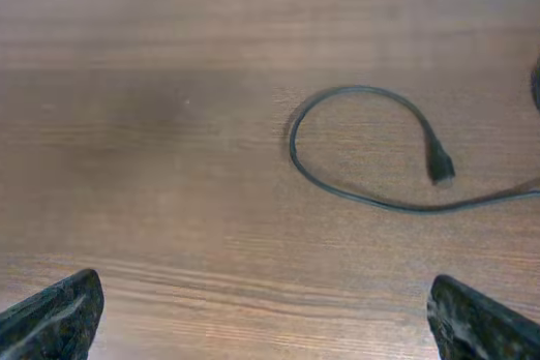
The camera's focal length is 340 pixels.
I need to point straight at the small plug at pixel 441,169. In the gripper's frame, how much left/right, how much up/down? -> right by 17.6 cm, down by 7.0 cm
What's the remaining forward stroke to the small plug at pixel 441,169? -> 24.6 cm
